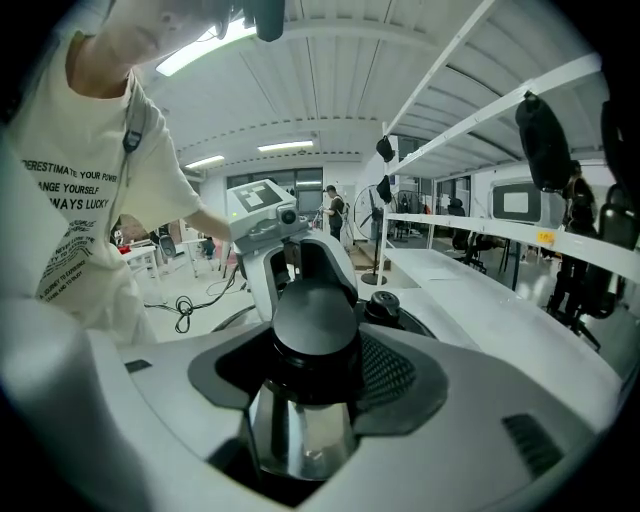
So how far away from us is the spot at pixel (322,159) in this picture, in meters? -> 4.20
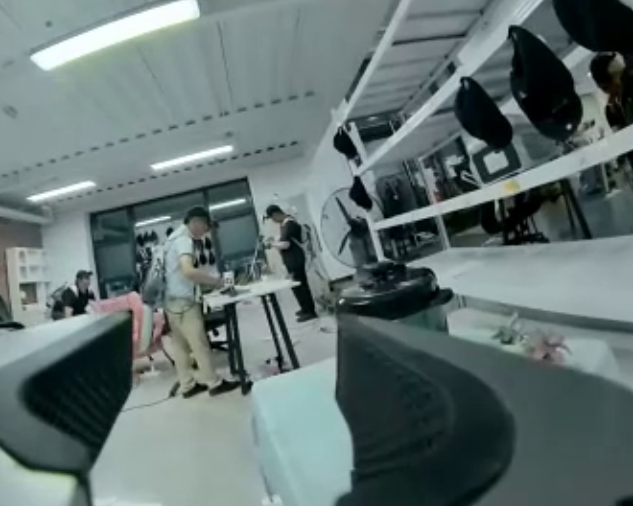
So how far away from us is the cooker located at (390,296) in this picture, in meters? -> 0.65
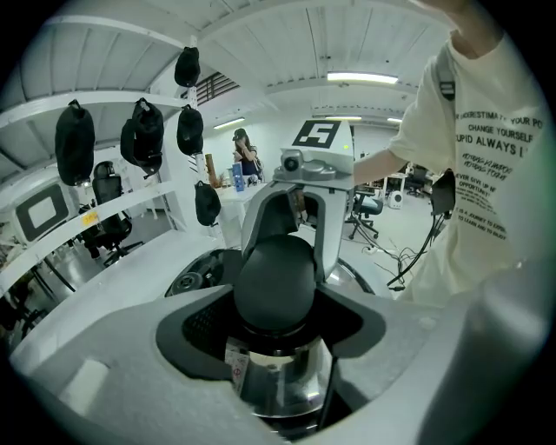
So how far away from us is the spot at pixel (365,210) in this picture, in meters? -> 1.54
